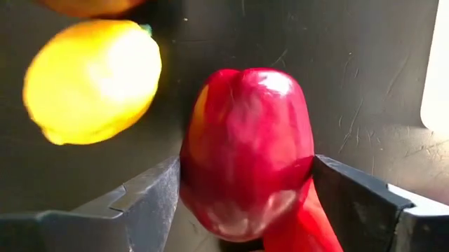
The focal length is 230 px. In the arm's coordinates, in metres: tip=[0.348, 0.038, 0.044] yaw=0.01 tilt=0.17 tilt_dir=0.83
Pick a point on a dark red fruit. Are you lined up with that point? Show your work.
Dark red fruit: at (245, 154)
Where the gripper would land: (251, 165)
Offset right in the picture ≈ -0.005 m
Offset up in the picture ≈ 0.009 m
Picture right, in the arm's axes = (cos(yaw), sin(yaw)) = (cos(0.01), sin(0.01)) = (1.000, 0.010)
Picture up, in the arm's axes = (-sin(yaw), cos(yaw)) = (-0.010, 1.000)
Move = offset right × picture right + offset up × picture up = -0.005 × (1.000, 0.010) + 0.009 × (-0.010, 1.000) = (-0.005, 0.009) m
Target = tip + move = (0.348, 0.038) + (-0.005, 0.009) = (0.343, 0.047) m
Distance to move = √((-0.005)² + 0.009²) = 0.010 m
Lined up (within 0.02 m)? 0.010 < 0.02, so yes
